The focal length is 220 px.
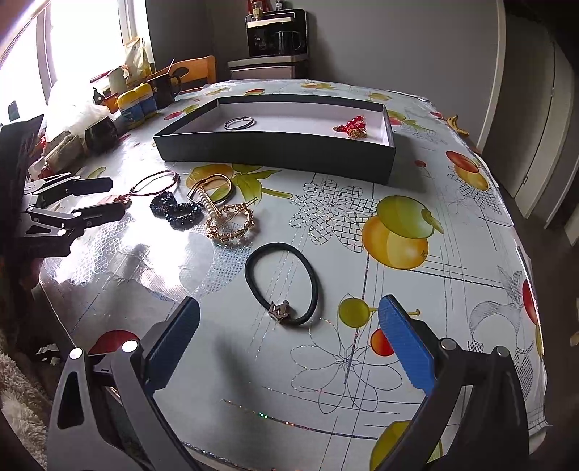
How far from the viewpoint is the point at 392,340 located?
88 millimetres

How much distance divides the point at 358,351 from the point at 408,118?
1.425 feet

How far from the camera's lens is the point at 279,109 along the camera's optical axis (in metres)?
0.329

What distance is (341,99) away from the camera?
0.943ft

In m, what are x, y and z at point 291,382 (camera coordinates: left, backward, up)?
(-0.002, -0.098, -0.074)

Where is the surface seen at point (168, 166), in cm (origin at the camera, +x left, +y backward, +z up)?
(15.7, -25.6, 9.5)

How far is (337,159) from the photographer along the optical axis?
197 mm

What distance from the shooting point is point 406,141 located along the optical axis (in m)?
0.271

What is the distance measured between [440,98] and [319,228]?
153.6 cm

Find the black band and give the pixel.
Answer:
(282, 279)

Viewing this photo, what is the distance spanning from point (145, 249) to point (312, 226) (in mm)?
141

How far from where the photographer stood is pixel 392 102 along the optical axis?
42.7 centimetres

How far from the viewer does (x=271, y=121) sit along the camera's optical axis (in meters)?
0.315

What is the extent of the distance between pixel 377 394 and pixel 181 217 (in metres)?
0.192

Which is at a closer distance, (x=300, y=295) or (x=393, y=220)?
(x=300, y=295)

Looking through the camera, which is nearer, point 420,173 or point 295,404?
point 295,404

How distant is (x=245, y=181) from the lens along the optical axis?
21.4cm

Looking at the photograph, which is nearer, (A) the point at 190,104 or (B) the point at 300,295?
(B) the point at 300,295
